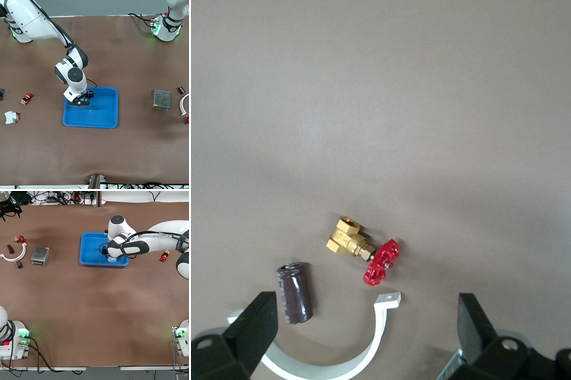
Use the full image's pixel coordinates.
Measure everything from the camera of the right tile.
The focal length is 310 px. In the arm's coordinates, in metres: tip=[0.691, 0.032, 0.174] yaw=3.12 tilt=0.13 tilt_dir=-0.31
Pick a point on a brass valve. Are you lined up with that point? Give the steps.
Brass valve: pixel (361, 250)
Where the gripper would land: (395, 246)
Offset right in the picture ≈ -0.035 m
Offset up in the picture ≈ -0.005 m
Picture right, in the arm's axes = (cos(yaw), sin(yaw)) = (cos(3.12), sin(3.12)) = (-1.000, 0.022)
Picture up, in the arm's axes = (-sin(yaw), cos(yaw)) = (-0.022, -1.000)
Move = offset right × picture right + offset up × picture up = -0.035 × (-1.000, 0.022) + (-0.005) × (-0.022, -1.000) = (0.035, 0.004) m
New position = tip + move = (0.691, 0.032) + (0.035, 0.004) = (0.726, 0.036) m
Distance to move = √(0.035² + 0.004²) = 0.035 m
Lined up (within 0.02 m)? 0.035 ≥ 0.02, so no
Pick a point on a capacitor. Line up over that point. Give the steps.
Capacitor: pixel (294, 292)
Where the gripper would land: (395, 246)
Offset right in the picture ≈ -0.111 m
Offset up in the picture ≈ -0.051 m
Picture right, in the arm's axes = (cos(yaw), sin(yaw)) = (cos(3.12), sin(3.12)) = (-1.000, 0.022)
Picture up, in the arm's axes = (-sin(yaw), cos(yaw)) = (-0.022, -1.000)
Move = offset right × picture right + offset up × picture up = -0.111 × (-1.000, 0.022) + (-0.051) × (-0.022, -1.000) = (0.112, 0.049) m
New position = tip + move = (0.691, 0.032) + (0.112, 0.049) = (0.803, 0.081) m
Distance to move = √(0.112² + 0.049²) = 0.122 m
Lined up to begin with (within 0.02 m)? 0.122 ≥ 0.02, so no
